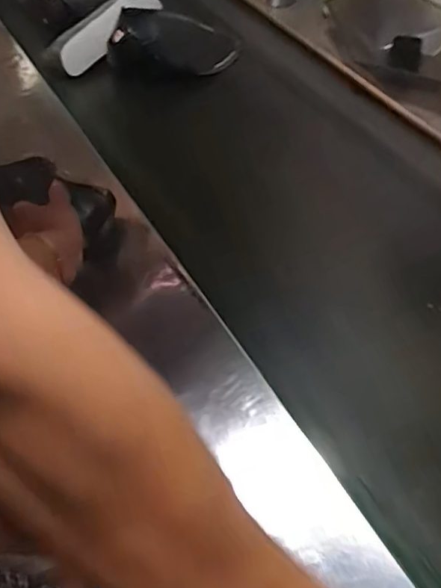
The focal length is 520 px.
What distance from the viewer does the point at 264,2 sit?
1.168 meters

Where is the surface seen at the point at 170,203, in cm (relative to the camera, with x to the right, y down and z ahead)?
(-9.6, -17.5, 100.2)

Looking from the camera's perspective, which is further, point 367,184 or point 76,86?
point 76,86

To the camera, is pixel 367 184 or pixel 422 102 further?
pixel 422 102

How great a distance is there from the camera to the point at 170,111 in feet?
3.221

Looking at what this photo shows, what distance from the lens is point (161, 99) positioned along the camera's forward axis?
0.975 metres

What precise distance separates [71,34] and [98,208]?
1.520 feet

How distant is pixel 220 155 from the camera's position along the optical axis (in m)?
0.976

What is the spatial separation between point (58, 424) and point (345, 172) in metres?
0.773

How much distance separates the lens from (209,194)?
983 millimetres

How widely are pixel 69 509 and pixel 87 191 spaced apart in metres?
0.534

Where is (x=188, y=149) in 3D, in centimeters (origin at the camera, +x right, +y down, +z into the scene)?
(-6.0, -27.7, 99.4)

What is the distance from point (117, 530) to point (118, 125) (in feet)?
3.048

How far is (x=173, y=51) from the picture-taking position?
3.278 feet

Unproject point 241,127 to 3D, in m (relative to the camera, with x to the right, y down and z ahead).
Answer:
(0.038, -0.308, 0.962)

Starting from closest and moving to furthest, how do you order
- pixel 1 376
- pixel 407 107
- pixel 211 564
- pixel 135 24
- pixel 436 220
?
1. pixel 1 376
2. pixel 211 564
3. pixel 436 220
4. pixel 407 107
5. pixel 135 24

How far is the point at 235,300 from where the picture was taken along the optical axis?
887mm

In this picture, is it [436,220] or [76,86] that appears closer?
[436,220]

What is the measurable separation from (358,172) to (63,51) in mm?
575

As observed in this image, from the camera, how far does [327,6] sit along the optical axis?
3.417ft

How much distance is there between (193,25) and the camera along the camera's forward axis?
102.8cm

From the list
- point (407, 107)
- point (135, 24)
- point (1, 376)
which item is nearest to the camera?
point (1, 376)

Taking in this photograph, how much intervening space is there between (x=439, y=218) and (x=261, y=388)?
41.6cm
